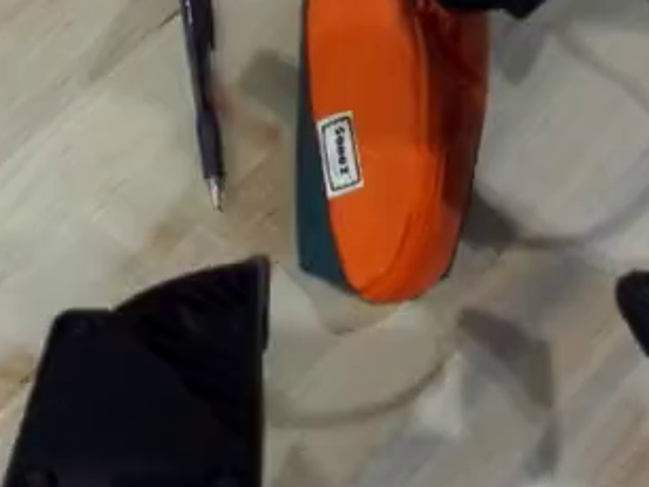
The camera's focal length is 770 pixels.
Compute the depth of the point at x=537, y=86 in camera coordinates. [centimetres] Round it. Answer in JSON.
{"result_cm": 43}

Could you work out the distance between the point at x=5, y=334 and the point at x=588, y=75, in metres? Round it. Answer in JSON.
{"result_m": 0.33}

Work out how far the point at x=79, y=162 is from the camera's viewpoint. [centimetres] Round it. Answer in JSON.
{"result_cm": 39}

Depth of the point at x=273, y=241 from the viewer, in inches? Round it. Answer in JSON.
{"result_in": 15}

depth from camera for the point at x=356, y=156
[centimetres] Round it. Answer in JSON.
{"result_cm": 35}

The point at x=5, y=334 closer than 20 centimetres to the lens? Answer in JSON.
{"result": false}

